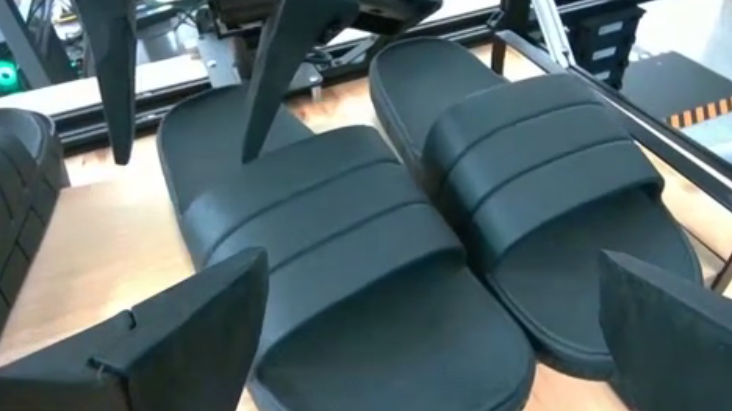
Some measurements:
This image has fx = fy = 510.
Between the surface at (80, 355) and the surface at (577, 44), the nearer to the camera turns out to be the surface at (80, 355).
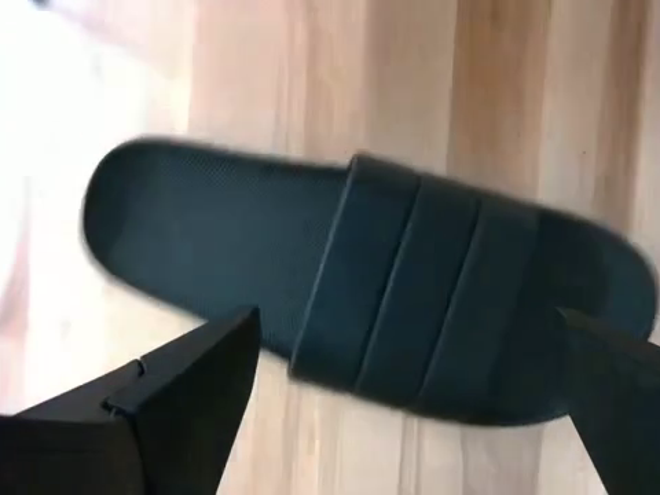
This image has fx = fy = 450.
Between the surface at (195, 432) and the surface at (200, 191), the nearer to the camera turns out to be the surface at (195, 432).
